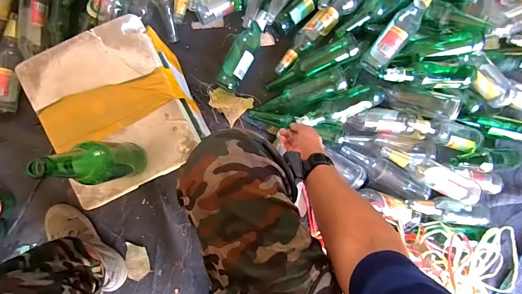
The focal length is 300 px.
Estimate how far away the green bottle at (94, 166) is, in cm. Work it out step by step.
Endpoints: (27, 164), (146, 164)
Actual size ≈ 19.1 cm
Size in pixels = 146 - 27 = 119 px
Distance = focal length × actual size / size in pixels = 300 × 19.1 / 119 = 48.2 cm
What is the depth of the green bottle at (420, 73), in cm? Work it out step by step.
Endpoints: (378, 73), (473, 80)
Actual size ≈ 25.1 cm
Size in pixels = √((473 - 378)² + (80 - 73)²) = 95 px
Distance = focal length × actual size / size in pixels = 300 × 25.1 / 95 = 79.3 cm
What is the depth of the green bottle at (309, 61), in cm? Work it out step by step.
Endpoints: (266, 87), (359, 43)
Actual size ≈ 28.4 cm
Size in pixels = √((359 - 266)² + (87 - 43)²) = 103 px
Distance = focal length × actual size / size in pixels = 300 × 28.4 / 103 = 82.7 cm
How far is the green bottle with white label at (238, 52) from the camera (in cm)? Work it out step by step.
Endpoints: (264, 11), (223, 88)
Actual size ≈ 24.4 cm
Size in pixels = √((264 - 223)² + (88 - 11)²) = 87 px
Distance = focal length × actual size / size in pixels = 300 × 24.4 / 87 = 84.1 cm
